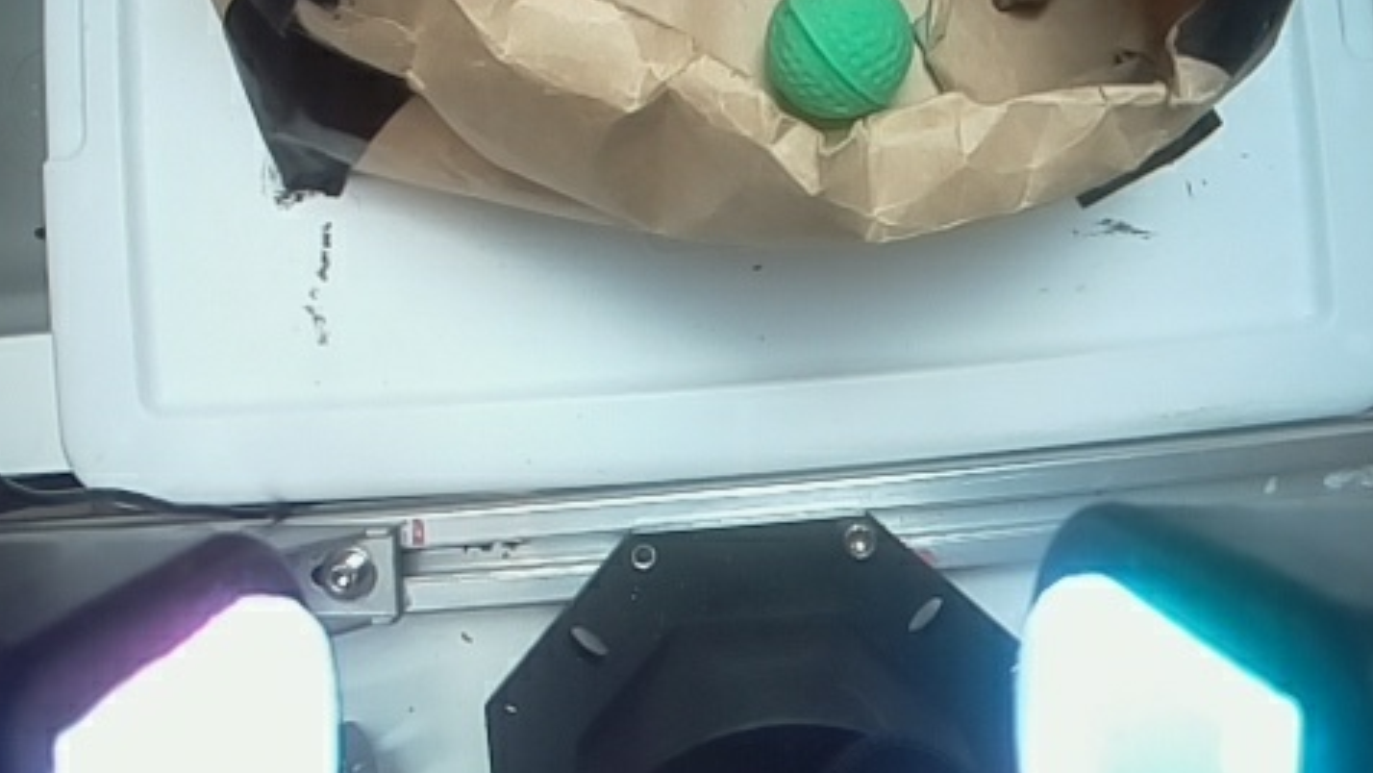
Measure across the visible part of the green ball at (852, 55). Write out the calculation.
Physical size ≈ 4.3 cm
Endpoints: (770, 14), (904, 81)
Size in the image = √((904 − 770)² + (81 − 14)²) = 150 px
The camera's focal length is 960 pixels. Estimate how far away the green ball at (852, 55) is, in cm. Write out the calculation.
Distance = focal length × physical size / size in the image = 960 × 4.3 / 150 = 27.5 cm
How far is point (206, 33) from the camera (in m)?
0.29
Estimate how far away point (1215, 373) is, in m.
0.28
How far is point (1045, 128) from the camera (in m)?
0.19
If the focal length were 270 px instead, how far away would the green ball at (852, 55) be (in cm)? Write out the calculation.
Distance = focal length × physical size / size in the image = 270 × 4.3 / 150 = 7.7 cm
